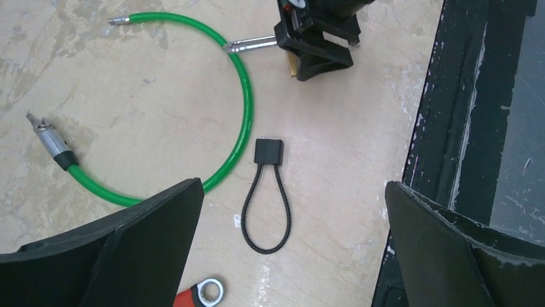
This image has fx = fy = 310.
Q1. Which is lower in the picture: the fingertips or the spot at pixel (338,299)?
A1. the spot at pixel (338,299)

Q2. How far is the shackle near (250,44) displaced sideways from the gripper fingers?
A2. 2.9 in to the left

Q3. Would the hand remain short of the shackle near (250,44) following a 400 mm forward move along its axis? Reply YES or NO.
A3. NO

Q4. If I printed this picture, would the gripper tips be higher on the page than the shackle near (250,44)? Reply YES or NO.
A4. NO

